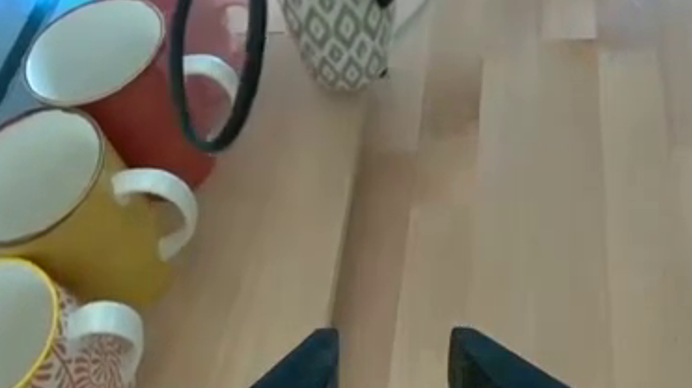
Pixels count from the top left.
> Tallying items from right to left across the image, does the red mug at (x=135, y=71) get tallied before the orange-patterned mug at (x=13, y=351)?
Yes.
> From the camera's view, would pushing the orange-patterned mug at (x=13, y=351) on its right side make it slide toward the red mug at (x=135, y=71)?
No.
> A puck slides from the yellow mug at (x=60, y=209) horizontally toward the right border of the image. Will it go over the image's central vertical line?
Yes.
